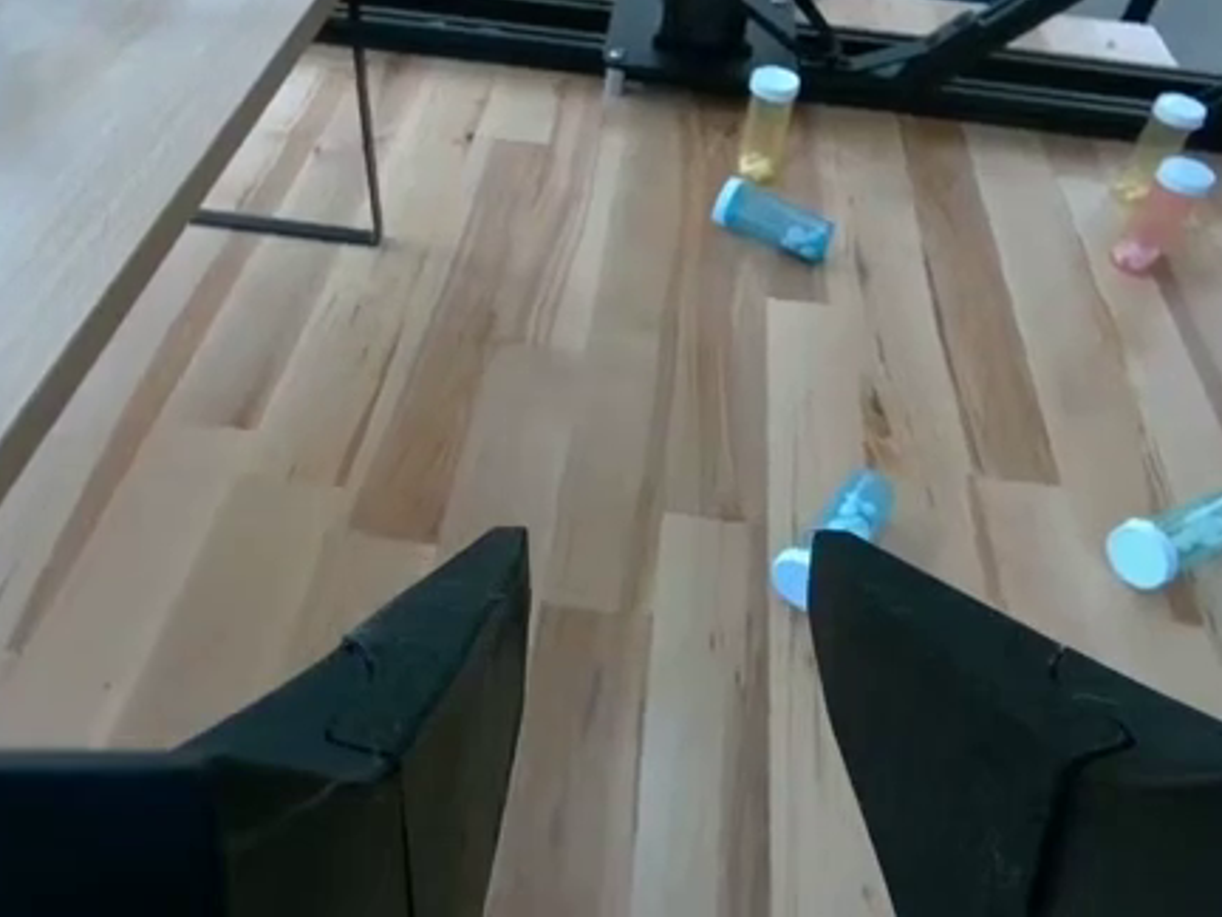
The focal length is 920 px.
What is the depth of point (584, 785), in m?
0.31
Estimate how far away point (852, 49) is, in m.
0.61
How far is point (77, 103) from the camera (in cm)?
29.3
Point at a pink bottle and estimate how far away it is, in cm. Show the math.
Position in the image: (1183, 176)
Opposite edges: (1132, 273), (1195, 159)
Span in the image = √((1195 − 1132)² + (273 − 159)²) = 130 px
Actual span ≈ 6.7 cm
Depth = focal length × actual span ÷ span in the image = 920 × 6.7 ÷ 130 = 47.4 cm
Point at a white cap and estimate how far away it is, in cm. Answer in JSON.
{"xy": [1141, 550], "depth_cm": 36.5}
